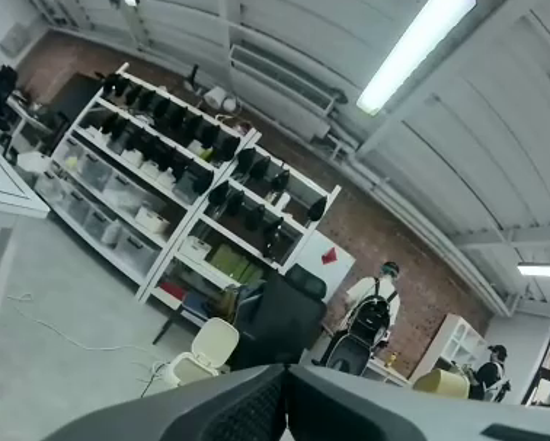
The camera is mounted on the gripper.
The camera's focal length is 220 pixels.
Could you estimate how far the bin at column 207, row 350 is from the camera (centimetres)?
Close to 94.4 centimetres.
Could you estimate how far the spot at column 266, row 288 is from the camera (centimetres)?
Close to 150.4 centimetres.
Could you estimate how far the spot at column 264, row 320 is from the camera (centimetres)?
Close to 140.6 centimetres.
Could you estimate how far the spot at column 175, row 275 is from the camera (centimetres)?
Close to 245.8 centimetres.
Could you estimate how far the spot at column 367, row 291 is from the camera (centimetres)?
Close to 187.2 centimetres.
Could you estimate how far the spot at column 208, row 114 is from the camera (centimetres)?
Close to 243.6 centimetres.
